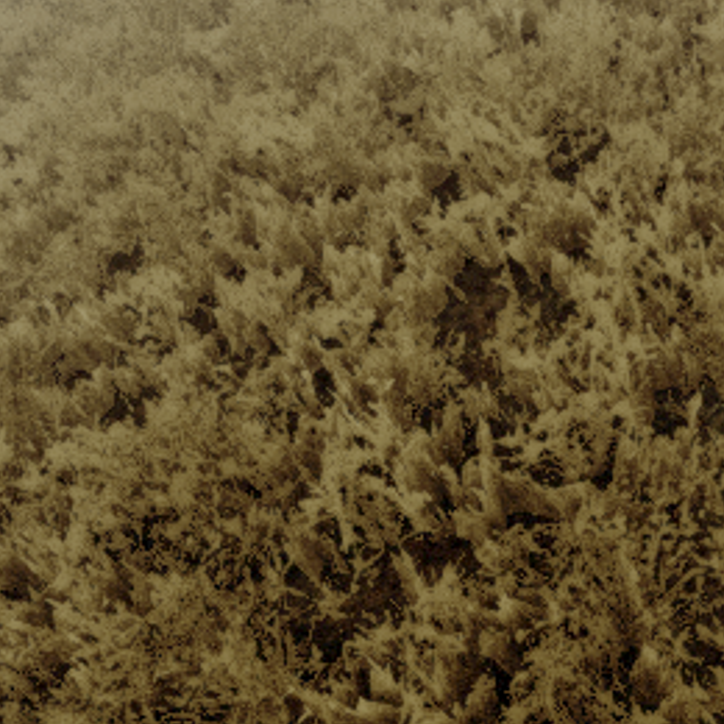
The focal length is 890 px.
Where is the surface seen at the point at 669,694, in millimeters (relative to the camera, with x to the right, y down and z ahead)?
(917, 935, 2924)

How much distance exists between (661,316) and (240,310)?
2064mm

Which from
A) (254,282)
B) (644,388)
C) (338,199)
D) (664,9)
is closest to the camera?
(644,388)

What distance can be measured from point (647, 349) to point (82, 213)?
3.64 meters

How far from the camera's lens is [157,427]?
361 cm

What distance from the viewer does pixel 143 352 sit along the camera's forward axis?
4788 mm

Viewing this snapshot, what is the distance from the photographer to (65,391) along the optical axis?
4.52 meters

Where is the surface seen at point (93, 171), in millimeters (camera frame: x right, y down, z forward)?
(-1768, -1283, 5771)

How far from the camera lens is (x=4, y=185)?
5922mm

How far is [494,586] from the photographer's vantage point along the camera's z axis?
3418mm

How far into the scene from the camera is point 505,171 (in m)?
4.32

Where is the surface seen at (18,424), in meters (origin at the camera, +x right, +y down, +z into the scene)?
(-1.61, 0.24, 4.42)

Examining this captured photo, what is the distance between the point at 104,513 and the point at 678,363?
2379mm

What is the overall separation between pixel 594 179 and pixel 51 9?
21.3 ft

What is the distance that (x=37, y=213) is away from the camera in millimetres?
5890

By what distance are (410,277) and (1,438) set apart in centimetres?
189

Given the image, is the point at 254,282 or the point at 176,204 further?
the point at 176,204

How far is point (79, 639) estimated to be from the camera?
3.48 metres

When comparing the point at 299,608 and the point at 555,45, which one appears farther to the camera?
the point at 555,45

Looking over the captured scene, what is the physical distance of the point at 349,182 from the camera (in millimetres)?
5240

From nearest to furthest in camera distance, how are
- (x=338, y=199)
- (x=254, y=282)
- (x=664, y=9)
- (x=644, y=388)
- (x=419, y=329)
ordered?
(x=644, y=388), (x=419, y=329), (x=254, y=282), (x=338, y=199), (x=664, y=9)

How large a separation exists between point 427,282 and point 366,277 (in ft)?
1.39

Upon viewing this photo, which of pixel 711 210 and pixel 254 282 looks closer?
pixel 711 210
